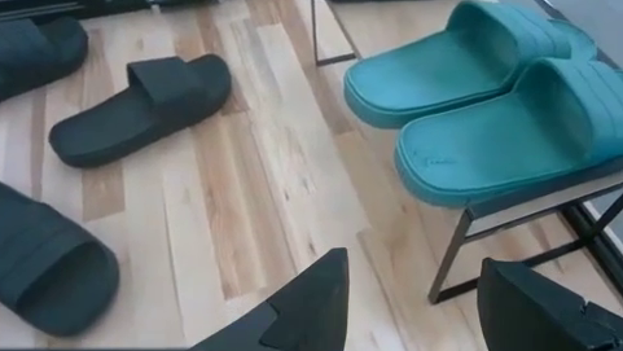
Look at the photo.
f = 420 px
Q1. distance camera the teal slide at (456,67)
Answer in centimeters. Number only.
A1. 39.7

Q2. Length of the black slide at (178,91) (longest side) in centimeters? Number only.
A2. 23.7

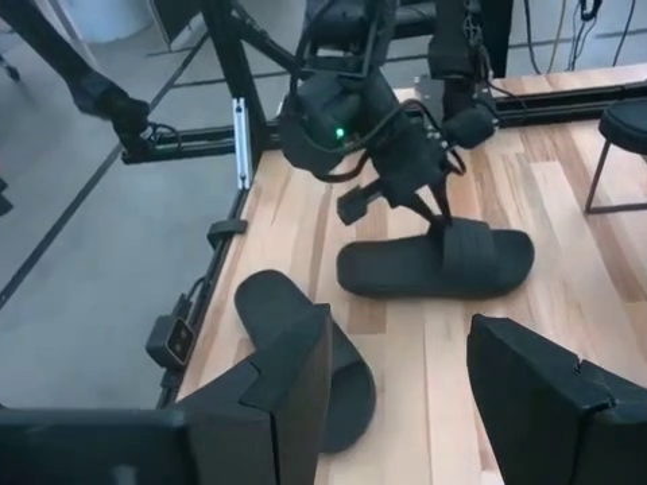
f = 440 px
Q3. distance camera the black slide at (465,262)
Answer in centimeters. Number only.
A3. 49.8

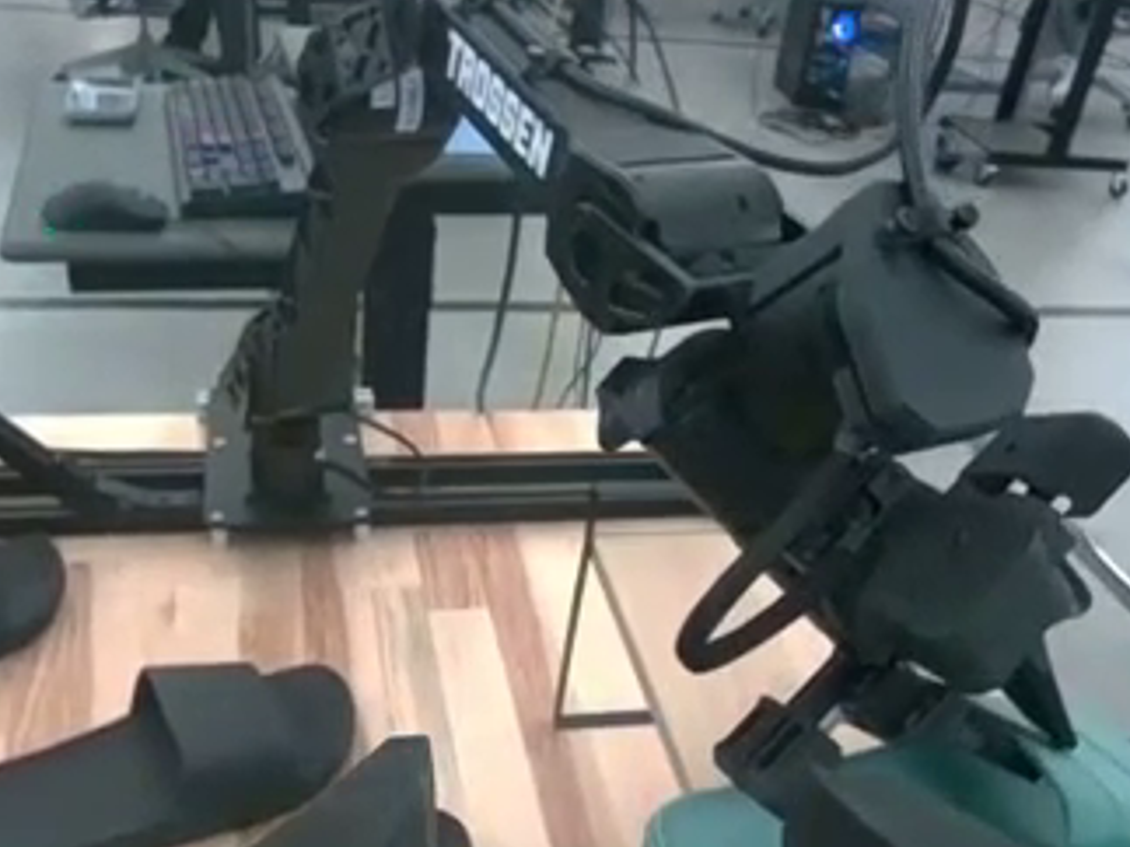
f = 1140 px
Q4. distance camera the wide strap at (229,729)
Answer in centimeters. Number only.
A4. 63.1

